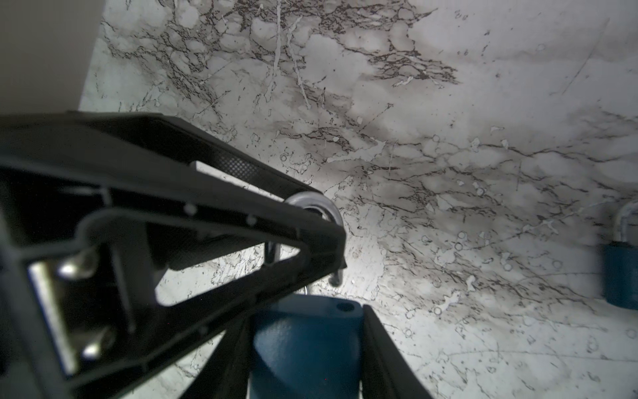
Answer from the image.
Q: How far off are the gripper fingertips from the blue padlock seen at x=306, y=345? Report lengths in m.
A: 0.013 meters
